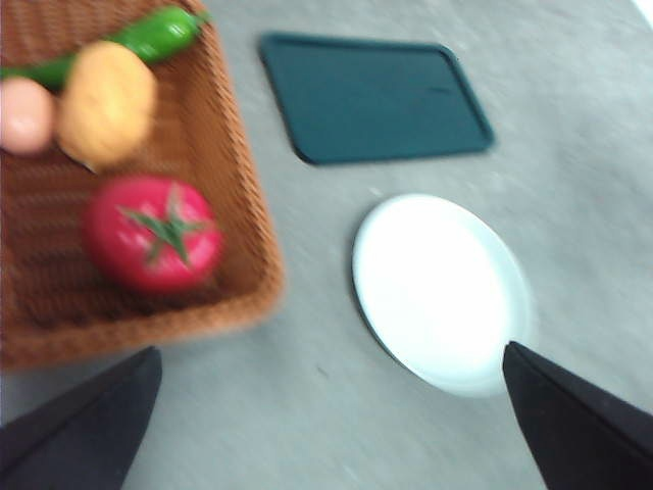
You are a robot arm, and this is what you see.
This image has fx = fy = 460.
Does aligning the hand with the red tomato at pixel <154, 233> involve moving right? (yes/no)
No.
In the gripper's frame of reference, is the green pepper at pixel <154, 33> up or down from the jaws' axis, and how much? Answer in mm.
Up: 100 millimetres.
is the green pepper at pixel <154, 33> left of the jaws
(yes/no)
Yes.
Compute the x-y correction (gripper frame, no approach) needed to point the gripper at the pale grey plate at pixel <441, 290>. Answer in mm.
Right: 101 millimetres, down: 124 millimetres.
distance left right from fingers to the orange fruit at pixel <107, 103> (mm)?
Left: 155 millimetres.
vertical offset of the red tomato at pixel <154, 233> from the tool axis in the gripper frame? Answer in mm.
Down: 21 millimetres.
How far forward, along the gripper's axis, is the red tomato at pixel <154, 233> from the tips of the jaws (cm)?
16.3 centimetres.
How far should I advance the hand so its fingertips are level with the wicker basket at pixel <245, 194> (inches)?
8.9 inches.
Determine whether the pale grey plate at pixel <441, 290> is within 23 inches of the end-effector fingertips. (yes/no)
Yes.
